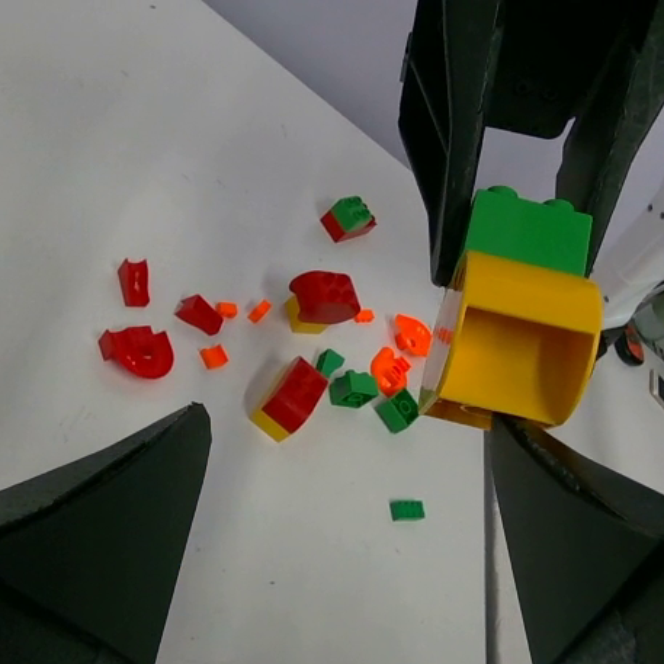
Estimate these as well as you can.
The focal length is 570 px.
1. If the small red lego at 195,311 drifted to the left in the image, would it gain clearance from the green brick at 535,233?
Yes.
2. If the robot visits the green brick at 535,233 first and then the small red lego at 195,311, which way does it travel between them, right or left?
Left.
